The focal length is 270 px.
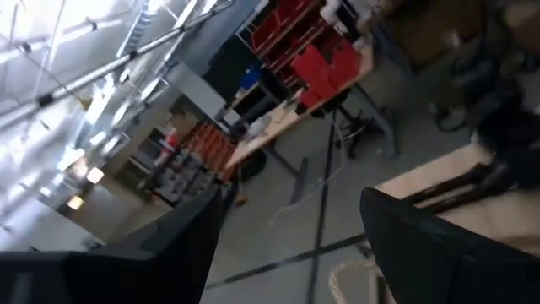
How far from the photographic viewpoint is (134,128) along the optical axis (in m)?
4.920

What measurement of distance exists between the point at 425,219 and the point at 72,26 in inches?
173.81

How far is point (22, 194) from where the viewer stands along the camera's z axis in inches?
162.07

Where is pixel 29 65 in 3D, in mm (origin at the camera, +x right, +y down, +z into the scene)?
(-2810, -1029, 3128)

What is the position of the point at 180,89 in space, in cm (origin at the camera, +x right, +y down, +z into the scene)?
(-171.7, -123.2, 514.4)

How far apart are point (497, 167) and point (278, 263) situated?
2.379 meters

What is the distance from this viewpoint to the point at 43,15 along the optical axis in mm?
2937

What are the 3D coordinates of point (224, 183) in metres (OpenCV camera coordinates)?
(-0.831, 0.515, 4.829)

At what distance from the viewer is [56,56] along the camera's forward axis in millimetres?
3381

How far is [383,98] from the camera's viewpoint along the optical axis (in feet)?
10.320

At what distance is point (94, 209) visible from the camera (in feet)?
14.214

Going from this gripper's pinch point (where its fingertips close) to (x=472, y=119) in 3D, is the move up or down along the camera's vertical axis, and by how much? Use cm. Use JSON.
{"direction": "up", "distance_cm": 7.1}

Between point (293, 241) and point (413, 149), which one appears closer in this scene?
point (413, 149)

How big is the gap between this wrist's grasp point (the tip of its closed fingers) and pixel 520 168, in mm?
435

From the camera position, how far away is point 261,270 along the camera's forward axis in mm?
2660

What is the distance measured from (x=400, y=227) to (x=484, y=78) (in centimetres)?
44.6

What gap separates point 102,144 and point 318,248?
4.199 meters

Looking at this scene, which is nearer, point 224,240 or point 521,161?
point 521,161

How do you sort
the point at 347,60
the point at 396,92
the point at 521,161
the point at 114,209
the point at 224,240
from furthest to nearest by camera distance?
the point at 114,209 > the point at 224,240 > the point at 396,92 > the point at 347,60 > the point at 521,161

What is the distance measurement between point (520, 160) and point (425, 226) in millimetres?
428

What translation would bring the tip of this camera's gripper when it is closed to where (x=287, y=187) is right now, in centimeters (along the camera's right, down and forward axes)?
(18.7, 41.1, 341.7)

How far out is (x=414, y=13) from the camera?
2097mm

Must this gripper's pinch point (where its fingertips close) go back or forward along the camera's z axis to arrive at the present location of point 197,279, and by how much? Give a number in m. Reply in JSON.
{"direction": "back", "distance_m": 0.030}

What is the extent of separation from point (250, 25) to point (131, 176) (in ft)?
10.682

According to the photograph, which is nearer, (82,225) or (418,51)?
(418,51)

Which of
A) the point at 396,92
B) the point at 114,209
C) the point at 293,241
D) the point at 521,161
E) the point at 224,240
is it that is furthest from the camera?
the point at 114,209

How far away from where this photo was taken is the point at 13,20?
2.680 metres
